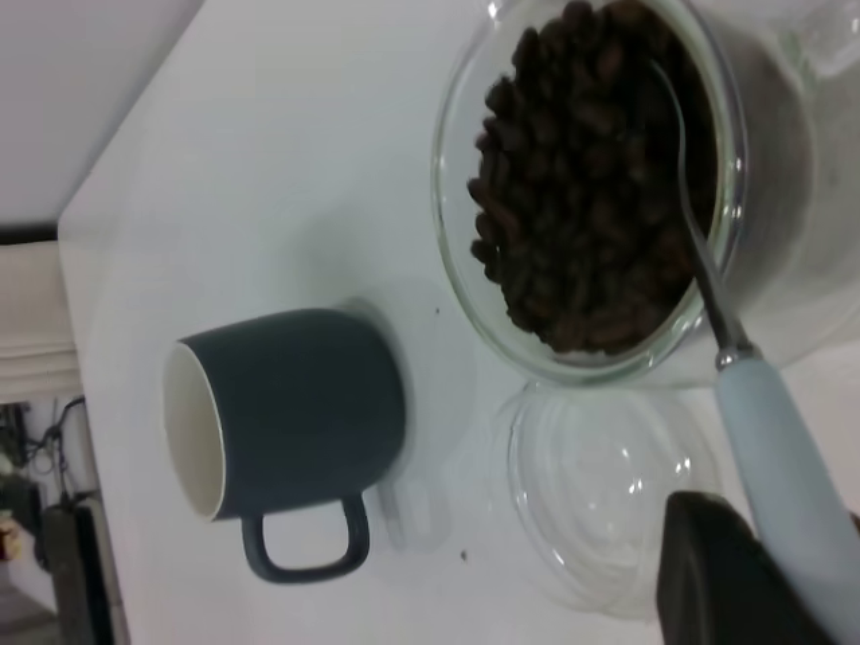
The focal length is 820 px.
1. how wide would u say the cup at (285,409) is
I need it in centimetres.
10.6 centimetres
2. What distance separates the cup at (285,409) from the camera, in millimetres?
333 millimetres
